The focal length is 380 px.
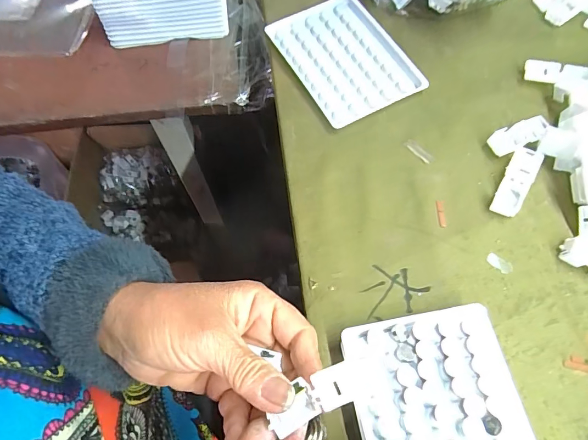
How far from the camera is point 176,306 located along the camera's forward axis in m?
0.208

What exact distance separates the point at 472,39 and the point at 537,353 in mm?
272

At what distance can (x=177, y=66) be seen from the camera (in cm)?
41.3

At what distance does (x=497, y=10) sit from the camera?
0.377m

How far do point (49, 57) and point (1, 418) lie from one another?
1.196 feet

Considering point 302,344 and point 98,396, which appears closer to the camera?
point 302,344

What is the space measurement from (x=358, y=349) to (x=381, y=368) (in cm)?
1.8

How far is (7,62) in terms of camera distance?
1.340ft

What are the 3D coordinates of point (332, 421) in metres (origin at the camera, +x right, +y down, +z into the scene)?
(0.024, 0.123, 0.231)

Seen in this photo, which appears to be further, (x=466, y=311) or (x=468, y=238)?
(x=468, y=238)

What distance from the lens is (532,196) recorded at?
294 mm

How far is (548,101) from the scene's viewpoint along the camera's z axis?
0.331 metres

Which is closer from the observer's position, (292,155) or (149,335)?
(149,335)

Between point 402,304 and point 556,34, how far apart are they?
1.003 ft

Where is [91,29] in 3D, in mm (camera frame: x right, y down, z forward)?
(-215, -202, 409)

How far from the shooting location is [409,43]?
36.3cm

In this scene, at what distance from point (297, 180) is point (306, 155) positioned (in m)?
0.025

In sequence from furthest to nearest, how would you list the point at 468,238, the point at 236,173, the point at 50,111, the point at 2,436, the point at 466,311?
the point at 236,173 > the point at 50,111 > the point at 468,238 > the point at 466,311 > the point at 2,436

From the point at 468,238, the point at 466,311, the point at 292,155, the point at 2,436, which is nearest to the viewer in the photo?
the point at 2,436

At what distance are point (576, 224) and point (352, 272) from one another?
0.168m

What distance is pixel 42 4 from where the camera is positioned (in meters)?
0.436

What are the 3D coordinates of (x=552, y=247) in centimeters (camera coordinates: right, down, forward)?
(18.6, 2.0, 27.9)

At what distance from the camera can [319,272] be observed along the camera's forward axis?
10.75 inches
